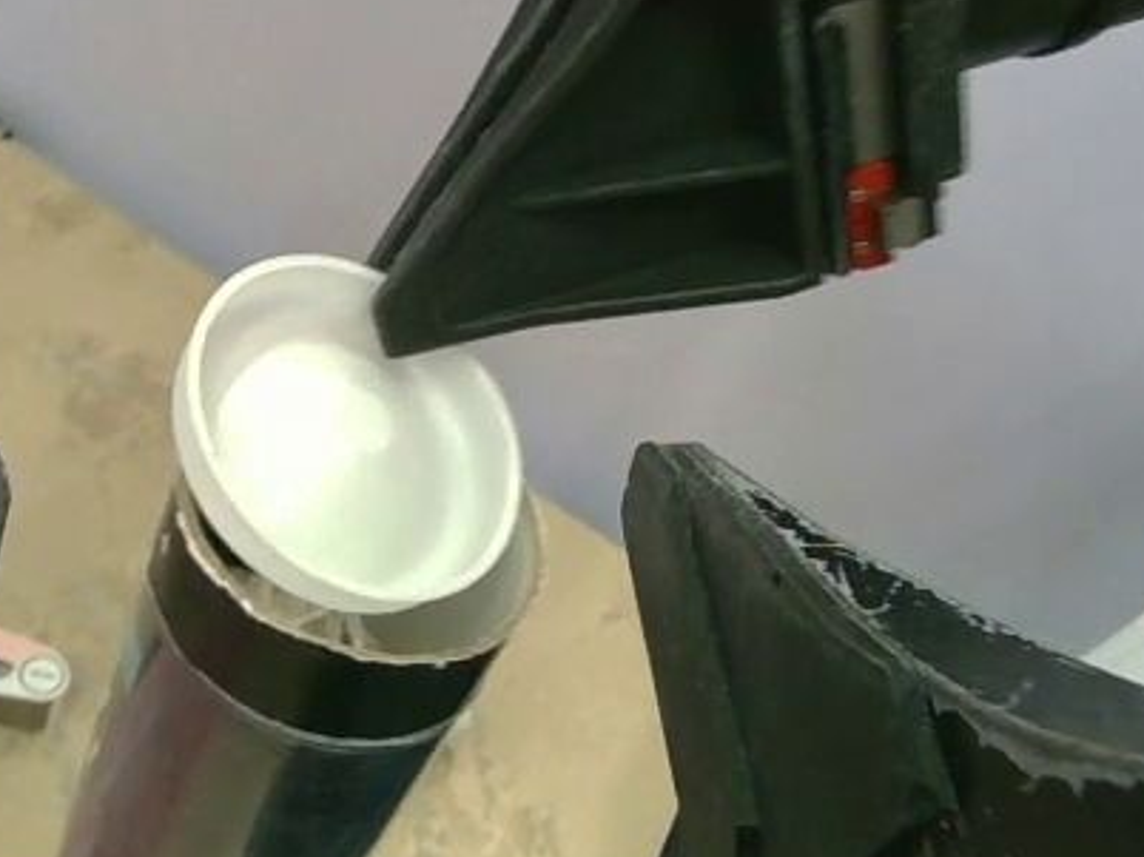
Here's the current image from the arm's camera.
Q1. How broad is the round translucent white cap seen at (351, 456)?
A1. 0.065 m

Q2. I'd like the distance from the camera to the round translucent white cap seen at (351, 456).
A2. 0.216 m

